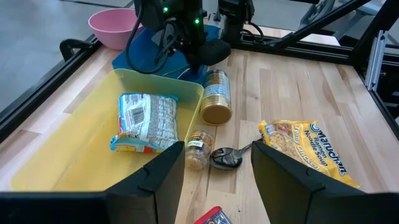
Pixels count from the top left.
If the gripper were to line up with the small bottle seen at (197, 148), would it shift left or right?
Left.
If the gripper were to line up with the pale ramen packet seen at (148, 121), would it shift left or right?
Left.
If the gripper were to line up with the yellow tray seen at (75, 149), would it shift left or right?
Left.
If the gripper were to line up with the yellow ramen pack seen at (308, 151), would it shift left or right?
Right.
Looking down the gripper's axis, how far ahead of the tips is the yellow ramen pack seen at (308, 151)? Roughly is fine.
Around 19 cm.
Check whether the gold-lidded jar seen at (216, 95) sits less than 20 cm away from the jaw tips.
No.
